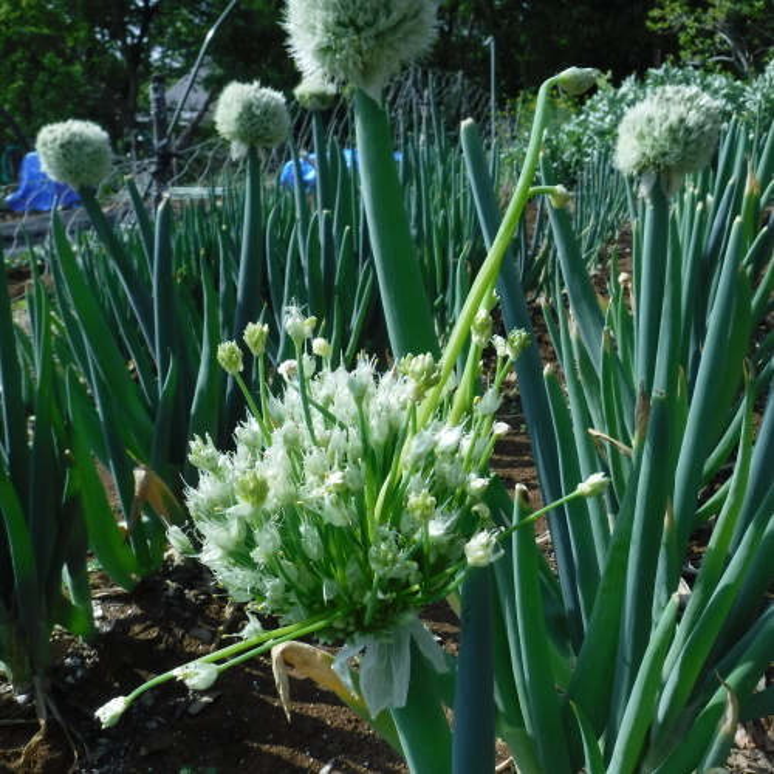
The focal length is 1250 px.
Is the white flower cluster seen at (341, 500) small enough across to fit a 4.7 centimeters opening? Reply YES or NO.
NO.
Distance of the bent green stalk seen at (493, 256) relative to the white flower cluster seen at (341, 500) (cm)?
Approximately 7.6 centimeters.
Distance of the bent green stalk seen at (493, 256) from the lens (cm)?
Approximately 32.9 centimeters.
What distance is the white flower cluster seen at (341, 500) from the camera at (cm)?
Approximately 31.1 centimeters.
